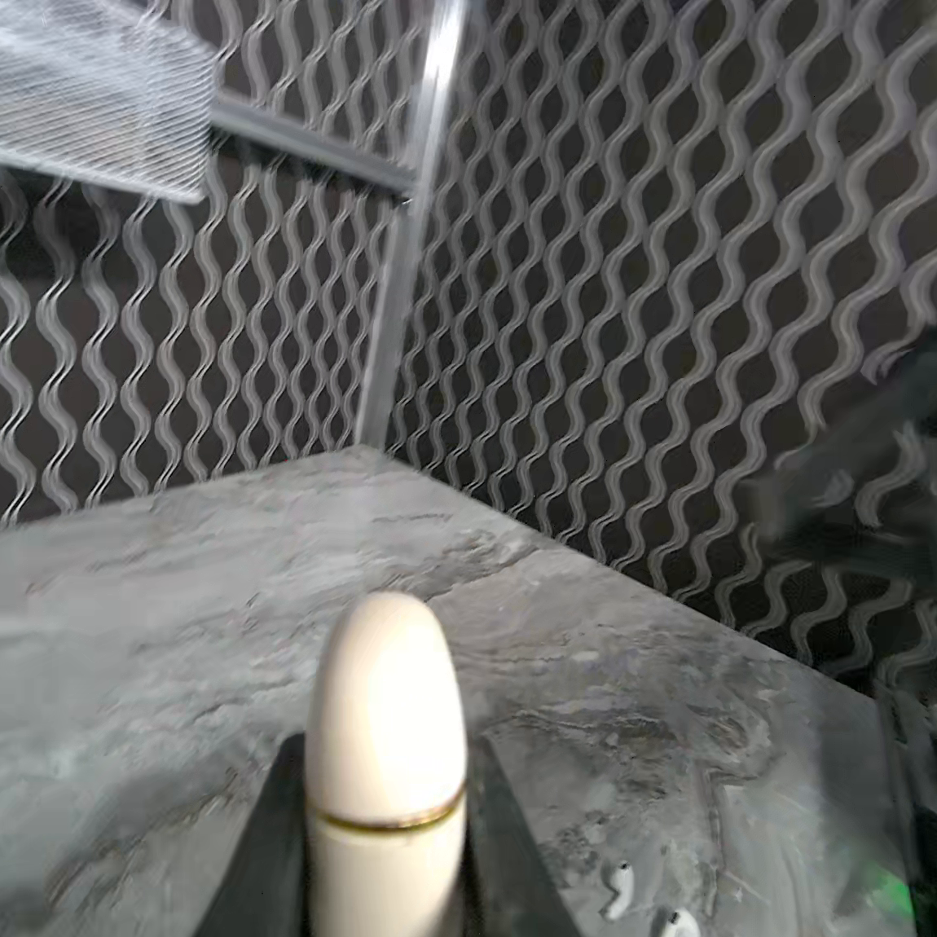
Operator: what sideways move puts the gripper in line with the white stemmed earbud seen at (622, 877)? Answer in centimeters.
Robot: 14.1 to the right
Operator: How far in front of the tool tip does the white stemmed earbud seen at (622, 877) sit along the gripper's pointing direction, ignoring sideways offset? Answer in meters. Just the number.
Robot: 0.127
